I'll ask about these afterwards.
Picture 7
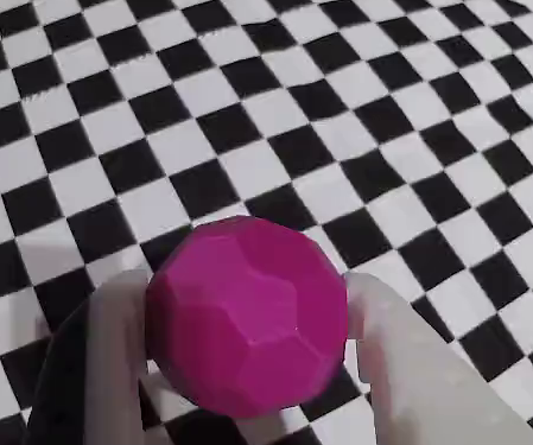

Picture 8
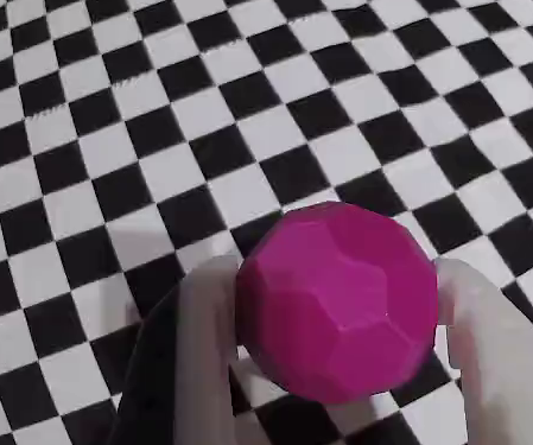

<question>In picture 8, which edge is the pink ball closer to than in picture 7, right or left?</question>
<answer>Right.</answer>
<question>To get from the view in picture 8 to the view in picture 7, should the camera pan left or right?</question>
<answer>Right.</answer>
